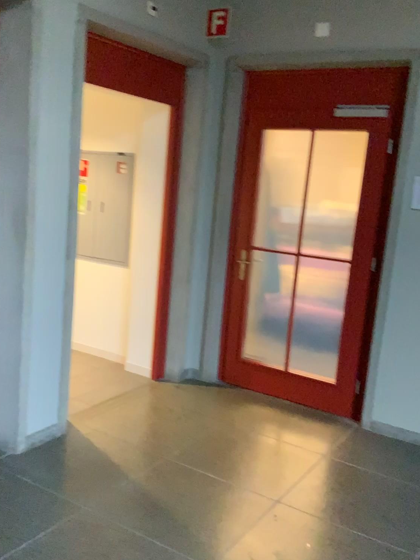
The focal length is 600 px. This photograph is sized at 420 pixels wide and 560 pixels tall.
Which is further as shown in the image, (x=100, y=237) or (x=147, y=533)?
(x=100, y=237)

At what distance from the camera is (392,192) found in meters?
3.90

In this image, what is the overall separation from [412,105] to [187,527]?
2785mm

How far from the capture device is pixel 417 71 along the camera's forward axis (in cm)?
373

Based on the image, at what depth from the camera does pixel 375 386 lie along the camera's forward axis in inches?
161

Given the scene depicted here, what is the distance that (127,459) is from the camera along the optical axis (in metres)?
3.32

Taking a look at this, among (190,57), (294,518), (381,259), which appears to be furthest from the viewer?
(190,57)

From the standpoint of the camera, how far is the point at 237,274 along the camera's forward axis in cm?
463

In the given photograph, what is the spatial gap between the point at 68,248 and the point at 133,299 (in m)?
1.27

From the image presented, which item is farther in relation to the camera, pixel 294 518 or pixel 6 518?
pixel 294 518

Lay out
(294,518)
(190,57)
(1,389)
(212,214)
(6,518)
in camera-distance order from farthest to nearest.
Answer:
1. (212,214)
2. (190,57)
3. (1,389)
4. (294,518)
5. (6,518)

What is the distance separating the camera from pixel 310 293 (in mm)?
4339

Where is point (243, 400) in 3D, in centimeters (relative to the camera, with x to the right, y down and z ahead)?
(24, 88, 440)

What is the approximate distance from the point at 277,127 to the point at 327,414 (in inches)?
81.3

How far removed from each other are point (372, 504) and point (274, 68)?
2.89 m

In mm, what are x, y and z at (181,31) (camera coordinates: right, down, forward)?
(-198, -1726, 4152)

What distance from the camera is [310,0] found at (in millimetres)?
4040

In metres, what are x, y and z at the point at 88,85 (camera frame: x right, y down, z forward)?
(-0.74, -1.19, 3.64)

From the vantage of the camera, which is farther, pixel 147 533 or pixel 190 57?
pixel 190 57

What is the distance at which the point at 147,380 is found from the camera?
4.64 m

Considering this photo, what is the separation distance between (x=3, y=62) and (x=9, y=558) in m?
2.31

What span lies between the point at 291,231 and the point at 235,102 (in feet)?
3.44

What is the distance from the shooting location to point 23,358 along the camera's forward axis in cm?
327
